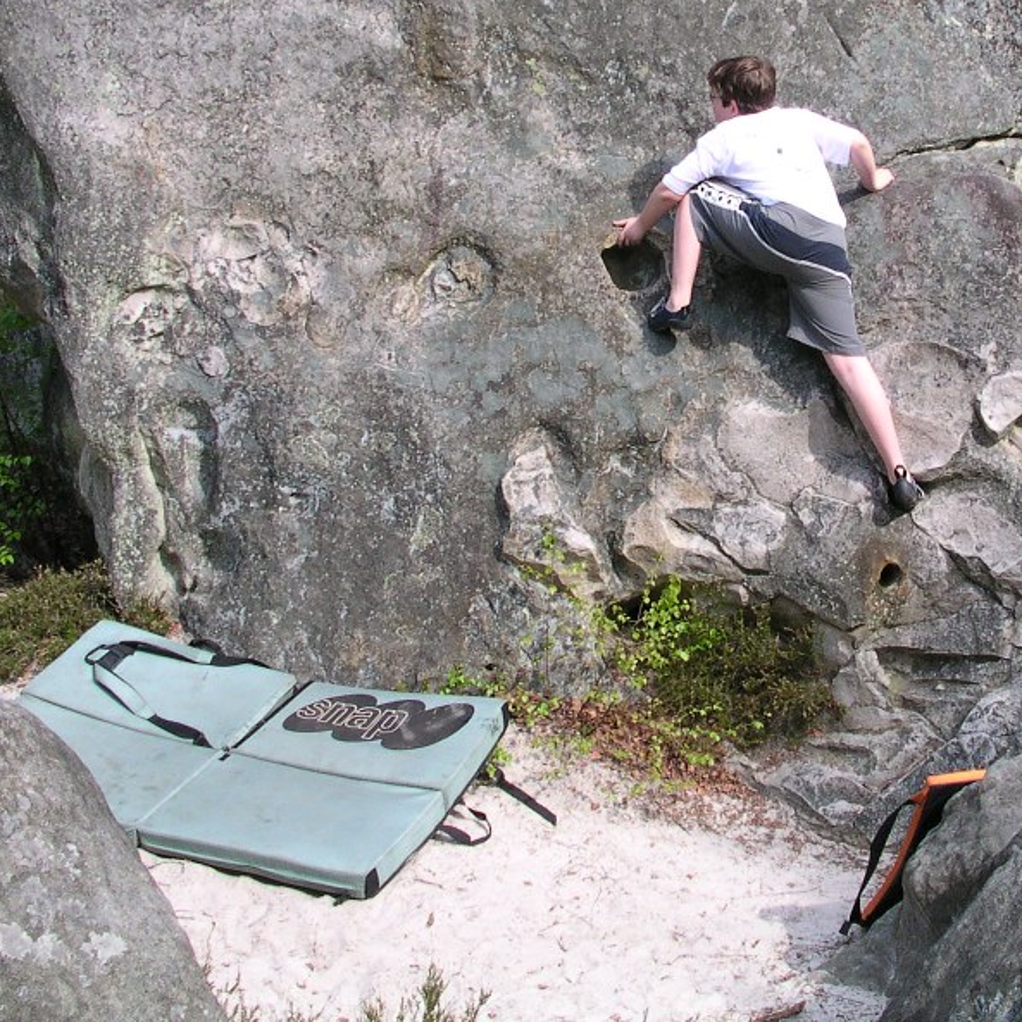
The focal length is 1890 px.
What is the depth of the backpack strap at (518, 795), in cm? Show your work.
Opposite edges: (485, 769), (554, 827)
Real size ≈ 24.9 cm
Size in the image = √((554 - 485)² + (827 - 769)²) = 90 px
Distance from the camera = focal length × real size / size in the image = 1890 × 24.9 / 90 = 522.9 cm
